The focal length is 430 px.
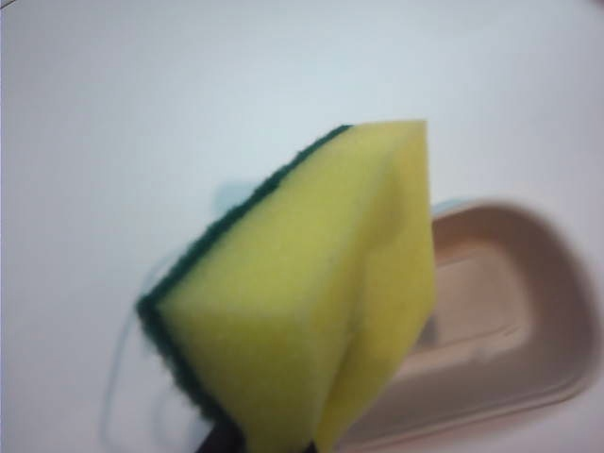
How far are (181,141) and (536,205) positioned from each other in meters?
0.248

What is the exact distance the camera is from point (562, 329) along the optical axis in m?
0.243

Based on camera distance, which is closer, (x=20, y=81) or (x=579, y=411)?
(x=579, y=411)

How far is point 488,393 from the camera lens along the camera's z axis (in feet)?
0.818

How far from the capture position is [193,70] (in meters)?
0.320

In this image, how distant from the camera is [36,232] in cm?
32.7

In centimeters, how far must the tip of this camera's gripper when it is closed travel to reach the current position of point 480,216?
18.2

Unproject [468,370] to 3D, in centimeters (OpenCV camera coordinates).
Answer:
(9.9, 9.0, 27.0)

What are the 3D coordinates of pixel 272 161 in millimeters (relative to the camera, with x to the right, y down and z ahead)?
(-27, -47, 305)

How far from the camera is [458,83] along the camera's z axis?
29.2 cm

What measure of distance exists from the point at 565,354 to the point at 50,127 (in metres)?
0.383

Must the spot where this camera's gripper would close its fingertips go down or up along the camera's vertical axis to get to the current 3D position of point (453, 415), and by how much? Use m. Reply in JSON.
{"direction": "down", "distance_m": 0.080}

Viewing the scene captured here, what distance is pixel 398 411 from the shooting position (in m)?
0.276

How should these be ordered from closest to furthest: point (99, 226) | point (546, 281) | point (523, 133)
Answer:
point (546, 281) < point (523, 133) < point (99, 226)

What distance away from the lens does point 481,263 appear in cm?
27.3

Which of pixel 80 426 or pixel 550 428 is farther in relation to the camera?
pixel 80 426

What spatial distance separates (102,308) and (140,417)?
0.271 feet

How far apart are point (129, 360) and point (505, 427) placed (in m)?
0.256

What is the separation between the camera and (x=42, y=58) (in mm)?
338

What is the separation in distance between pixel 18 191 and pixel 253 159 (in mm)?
187

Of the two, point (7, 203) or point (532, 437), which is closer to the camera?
point (532, 437)

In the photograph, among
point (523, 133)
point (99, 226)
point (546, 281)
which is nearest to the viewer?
point (546, 281)

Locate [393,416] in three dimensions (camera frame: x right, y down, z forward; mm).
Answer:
(53, 122, 277)

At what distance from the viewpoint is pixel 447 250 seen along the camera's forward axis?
0.272 m

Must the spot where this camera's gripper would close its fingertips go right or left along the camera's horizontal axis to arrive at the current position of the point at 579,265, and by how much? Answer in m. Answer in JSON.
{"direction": "right", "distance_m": 0.151}

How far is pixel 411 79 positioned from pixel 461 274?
5.37 inches

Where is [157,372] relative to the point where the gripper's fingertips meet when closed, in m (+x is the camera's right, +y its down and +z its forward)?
(-0.099, 0.065, 0.210)
